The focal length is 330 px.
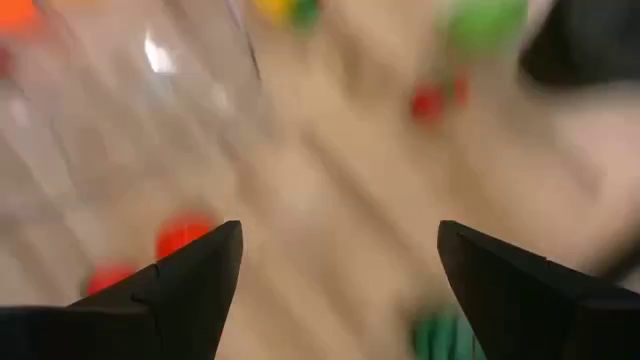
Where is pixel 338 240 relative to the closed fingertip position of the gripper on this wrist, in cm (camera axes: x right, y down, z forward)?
(1.0, 4.2, 21.1)

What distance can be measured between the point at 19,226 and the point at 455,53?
0.487m

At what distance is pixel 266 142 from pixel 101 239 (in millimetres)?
202

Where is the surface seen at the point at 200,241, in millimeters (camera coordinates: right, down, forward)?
(-31, 17, 86)

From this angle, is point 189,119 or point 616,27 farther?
point 189,119

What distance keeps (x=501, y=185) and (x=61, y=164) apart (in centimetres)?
45.1

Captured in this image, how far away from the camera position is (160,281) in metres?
0.064

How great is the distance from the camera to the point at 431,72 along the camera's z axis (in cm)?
31.7

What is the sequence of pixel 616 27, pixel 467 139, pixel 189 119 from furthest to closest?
pixel 189 119
pixel 467 139
pixel 616 27

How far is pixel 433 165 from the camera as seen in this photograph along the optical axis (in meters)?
0.315

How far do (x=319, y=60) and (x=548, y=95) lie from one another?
22.3 centimetres

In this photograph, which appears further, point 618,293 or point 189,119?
point 189,119

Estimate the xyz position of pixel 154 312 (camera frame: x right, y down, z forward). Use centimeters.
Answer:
(-2.8, 2.3, 5.5)

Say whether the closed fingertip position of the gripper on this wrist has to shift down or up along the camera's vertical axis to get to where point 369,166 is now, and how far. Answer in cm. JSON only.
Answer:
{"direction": "up", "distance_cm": 3.1}

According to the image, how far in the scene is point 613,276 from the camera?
0.291 meters

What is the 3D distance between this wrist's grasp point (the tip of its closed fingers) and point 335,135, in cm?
22.2

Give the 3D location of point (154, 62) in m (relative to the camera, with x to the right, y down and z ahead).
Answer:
(-0.171, -0.122, 0.338)

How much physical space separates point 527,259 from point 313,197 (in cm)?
25.2

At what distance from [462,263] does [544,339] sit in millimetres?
29

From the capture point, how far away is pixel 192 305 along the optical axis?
2.73 inches

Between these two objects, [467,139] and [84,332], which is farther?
[467,139]

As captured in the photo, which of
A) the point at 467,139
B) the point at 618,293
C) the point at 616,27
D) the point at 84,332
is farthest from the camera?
the point at 467,139

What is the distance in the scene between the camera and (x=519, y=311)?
73 mm

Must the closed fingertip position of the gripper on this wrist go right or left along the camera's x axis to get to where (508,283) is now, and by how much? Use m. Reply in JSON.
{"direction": "right", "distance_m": 0.034}

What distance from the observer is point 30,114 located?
0.347 meters

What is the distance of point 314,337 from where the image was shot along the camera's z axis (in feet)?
1.047

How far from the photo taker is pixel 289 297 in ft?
1.057
